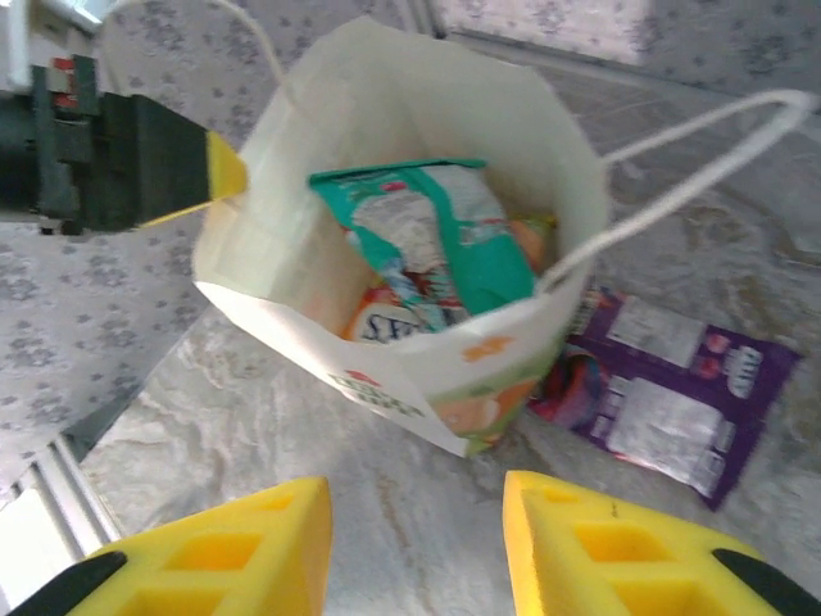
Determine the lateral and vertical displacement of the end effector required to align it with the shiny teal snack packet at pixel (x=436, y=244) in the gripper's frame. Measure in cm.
1.5 centimetres right, then 2.3 centimetres down.
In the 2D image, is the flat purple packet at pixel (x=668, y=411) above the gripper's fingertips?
Yes.
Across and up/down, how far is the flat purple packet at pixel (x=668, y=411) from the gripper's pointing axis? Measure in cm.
18.8 centimetres right, then 15.2 centimetres down.
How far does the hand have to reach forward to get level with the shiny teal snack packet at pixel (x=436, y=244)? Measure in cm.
22.2 centimetres.
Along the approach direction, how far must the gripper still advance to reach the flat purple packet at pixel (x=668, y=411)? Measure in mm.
228 millimetres.
